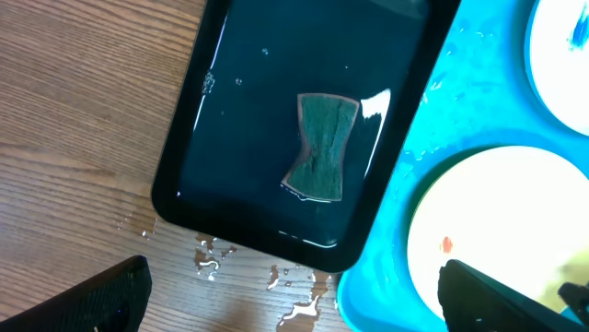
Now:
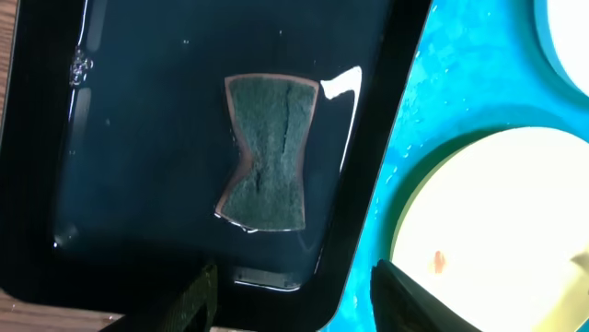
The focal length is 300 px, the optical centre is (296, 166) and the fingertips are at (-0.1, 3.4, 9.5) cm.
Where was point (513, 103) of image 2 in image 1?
[507, 127]
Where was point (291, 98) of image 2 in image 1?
[340, 110]
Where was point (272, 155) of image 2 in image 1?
[324, 147]
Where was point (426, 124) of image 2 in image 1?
[437, 137]
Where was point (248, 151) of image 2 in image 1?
[307, 144]
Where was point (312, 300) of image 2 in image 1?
[343, 253]
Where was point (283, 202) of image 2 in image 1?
[329, 180]
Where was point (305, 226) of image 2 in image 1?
[341, 198]
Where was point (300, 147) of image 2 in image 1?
[343, 143]
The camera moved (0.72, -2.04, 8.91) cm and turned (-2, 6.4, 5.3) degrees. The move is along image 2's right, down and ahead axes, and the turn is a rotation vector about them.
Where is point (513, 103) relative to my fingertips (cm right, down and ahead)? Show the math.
In image 1: (507, 127)
Lens distortion: small
Corrected for the turn = (507, 127) rotated by (2, -6.4, -5.3) degrees = (457, 103)
Disparity in x = 457 - 513 = -56 px
Pixels from centre = 457 - 296 = 161 px
Depth = (focal length * move right - pixels from centre * move ahead) / disparity = (300 * 0.72 - 161 * 8.91) / (-56) = (216 - 1434.51) / (-56) = -1218.51 / (-56) = 21.8 cm
Right of the camera ~ 15.9 cm
Down from the camera ~ -4.6 cm
From the fingertips = (right, down, depth) - fingertips = (15.9, -4.6, 21.8) - (-0.1, 3.4, 9.5) = (16.0, -8.0, 12.3) cm
Between the fingers? no
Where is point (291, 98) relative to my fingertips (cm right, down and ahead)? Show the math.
In image 1: (340, 110)
Lens distortion: small, but the parallax is too slight for a reliable depth
Depth by eye ~ 17.1 cm
Right of the camera = (x - centre x) * depth / focal length = (291 - 296) * 17.1 / 300 = -0.3 cm
Down from the camera = (y - centre y) * depth / focal length = (98 - 166) * 17.1 / 300 = -3.9 cm
From the fingertips = (right, down, depth) - fingertips = (-0.3, -3.9, 17.1) - (-0.1, 3.4, 9.5) = (-0.2, -7.3, 7.6) cm
Between the fingers? no
